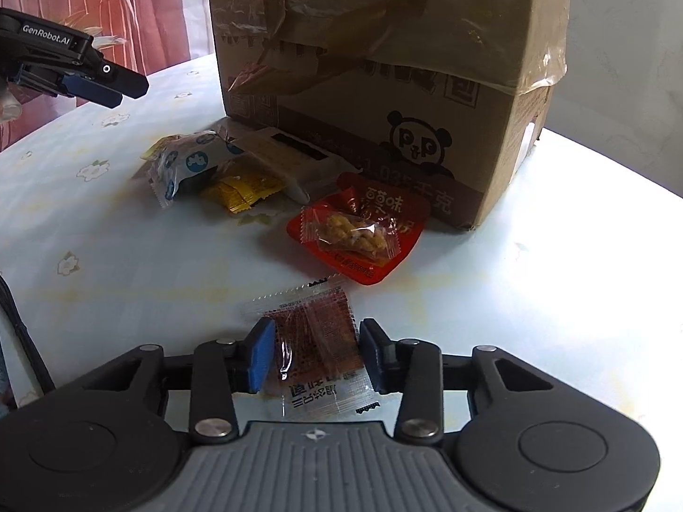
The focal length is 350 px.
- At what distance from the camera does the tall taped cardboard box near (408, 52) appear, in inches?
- about 6.8 in
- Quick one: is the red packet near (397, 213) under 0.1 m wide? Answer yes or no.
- yes
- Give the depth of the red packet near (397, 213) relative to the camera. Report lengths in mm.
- about 220 mm
